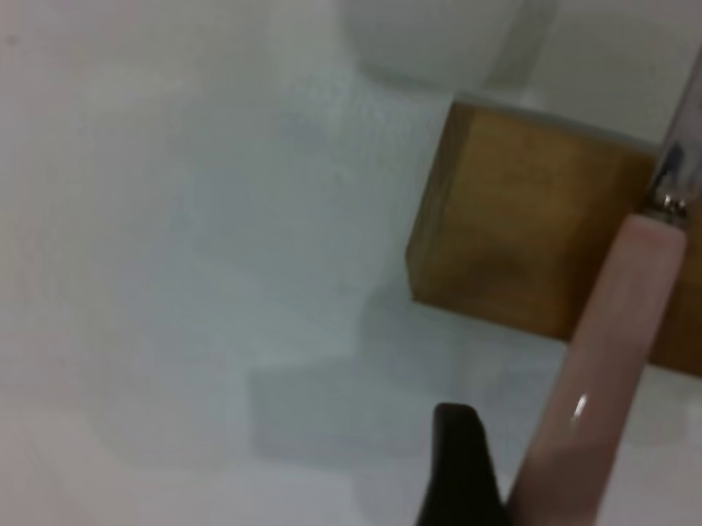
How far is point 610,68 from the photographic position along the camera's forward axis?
0.423 feet

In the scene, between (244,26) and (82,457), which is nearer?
(244,26)

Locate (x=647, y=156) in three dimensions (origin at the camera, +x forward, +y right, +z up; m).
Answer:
(0.112, 0.050, 0.019)

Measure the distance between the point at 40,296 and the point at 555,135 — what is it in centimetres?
10.8

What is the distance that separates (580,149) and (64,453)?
12.8cm

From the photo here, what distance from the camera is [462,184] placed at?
113 millimetres

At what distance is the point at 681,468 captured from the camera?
145 millimetres

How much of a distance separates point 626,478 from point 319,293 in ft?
0.26

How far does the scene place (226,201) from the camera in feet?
0.45

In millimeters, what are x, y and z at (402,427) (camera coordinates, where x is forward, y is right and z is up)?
(147, 13, -35)

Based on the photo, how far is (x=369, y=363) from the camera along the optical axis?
144 millimetres

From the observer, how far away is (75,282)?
0.467 ft

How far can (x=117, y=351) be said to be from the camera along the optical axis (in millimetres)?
146

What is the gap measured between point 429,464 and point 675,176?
3.23 inches

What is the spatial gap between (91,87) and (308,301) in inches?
2.39

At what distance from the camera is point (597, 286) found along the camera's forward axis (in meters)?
0.10

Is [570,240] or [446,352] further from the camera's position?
[446,352]

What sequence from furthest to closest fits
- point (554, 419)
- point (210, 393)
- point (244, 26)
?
point (210, 393) → point (244, 26) → point (554, 419)

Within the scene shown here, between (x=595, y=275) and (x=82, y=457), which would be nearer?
(x=595, y=275)

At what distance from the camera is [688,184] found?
10.8 centimetres

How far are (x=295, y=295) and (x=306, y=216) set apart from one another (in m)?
0.02

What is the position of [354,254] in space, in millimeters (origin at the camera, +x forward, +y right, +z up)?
(138, 2, 3)

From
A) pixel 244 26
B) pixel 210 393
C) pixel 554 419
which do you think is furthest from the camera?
pixel 210 393
